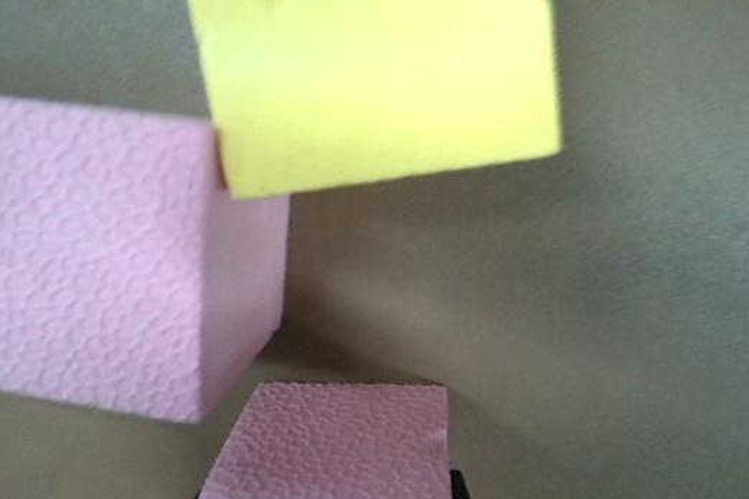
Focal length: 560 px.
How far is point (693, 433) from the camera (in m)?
0.169
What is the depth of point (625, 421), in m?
0.170
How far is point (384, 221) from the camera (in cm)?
16.1
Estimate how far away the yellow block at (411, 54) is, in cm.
9.3
